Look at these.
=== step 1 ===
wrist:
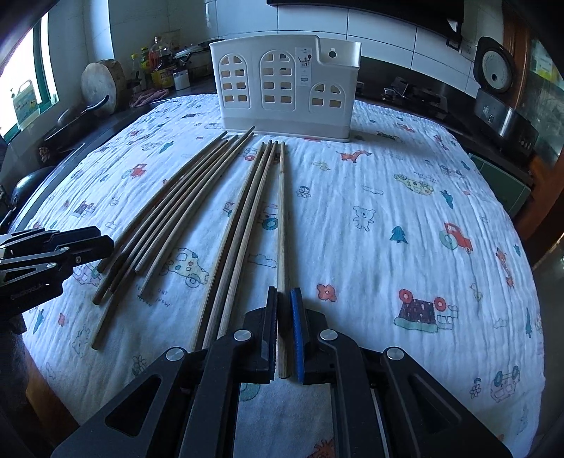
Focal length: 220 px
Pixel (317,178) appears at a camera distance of 8 in.
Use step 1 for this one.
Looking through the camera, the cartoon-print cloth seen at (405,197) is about 7 in away.
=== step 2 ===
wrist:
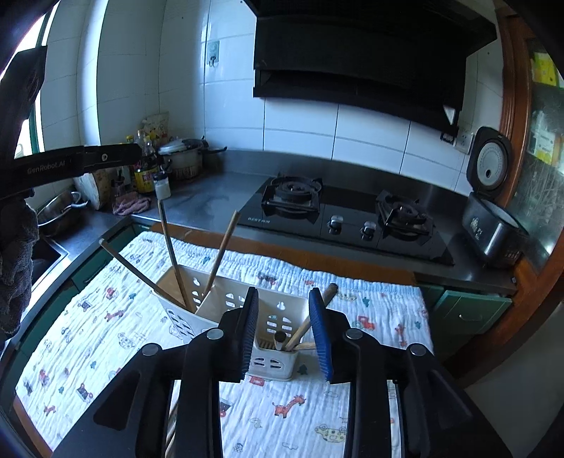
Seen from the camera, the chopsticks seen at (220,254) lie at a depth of 10 in.
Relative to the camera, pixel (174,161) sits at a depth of 34 in.
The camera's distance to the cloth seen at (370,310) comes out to 16 in.
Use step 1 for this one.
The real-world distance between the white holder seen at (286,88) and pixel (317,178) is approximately 5 in.
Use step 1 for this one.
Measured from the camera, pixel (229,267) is 6 in away.
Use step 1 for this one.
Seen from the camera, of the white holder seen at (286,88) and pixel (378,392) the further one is the white holder seen at (286,88).
